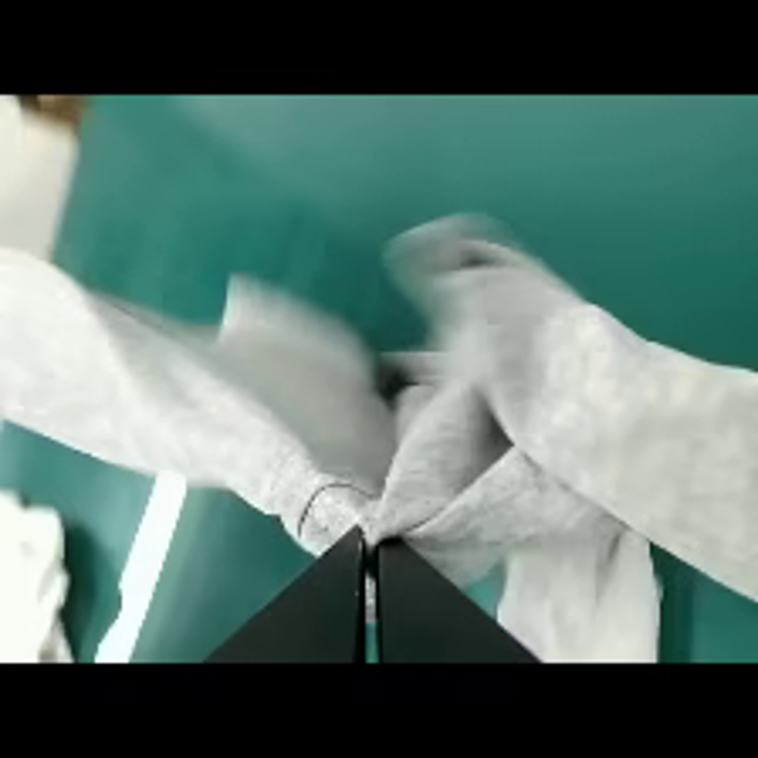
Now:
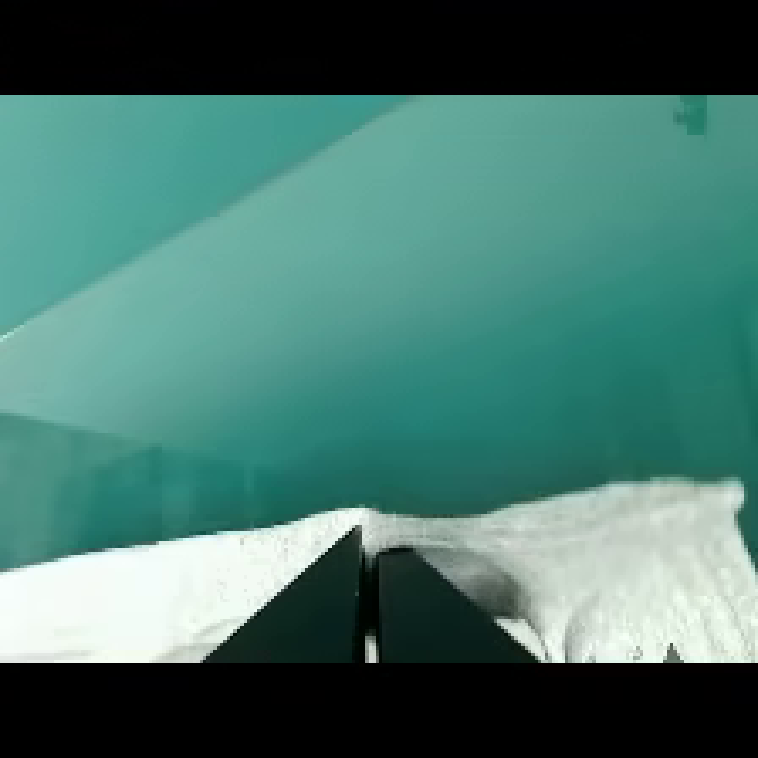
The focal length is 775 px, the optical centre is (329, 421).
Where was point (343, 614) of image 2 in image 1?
on the gripper
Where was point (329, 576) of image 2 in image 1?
on the gripper
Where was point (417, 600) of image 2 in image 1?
on the gripper
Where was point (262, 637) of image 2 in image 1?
on the gripper
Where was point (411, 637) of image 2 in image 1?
on the gripper
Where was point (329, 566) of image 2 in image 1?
on the gripper
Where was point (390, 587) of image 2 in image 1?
on the gripper
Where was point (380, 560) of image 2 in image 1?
on the gripper
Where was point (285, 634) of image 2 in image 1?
on the gripper
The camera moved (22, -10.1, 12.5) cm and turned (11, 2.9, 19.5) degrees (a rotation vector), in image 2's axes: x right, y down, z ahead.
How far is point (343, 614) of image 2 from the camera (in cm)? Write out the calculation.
In image 1: it moves with the camera, so can't triangulate
Depth ≈ 12.3 cm
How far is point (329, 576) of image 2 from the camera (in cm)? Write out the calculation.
In image 1: it moves with the camera, so can't triangulate
Depth ≈ 13.6 cm
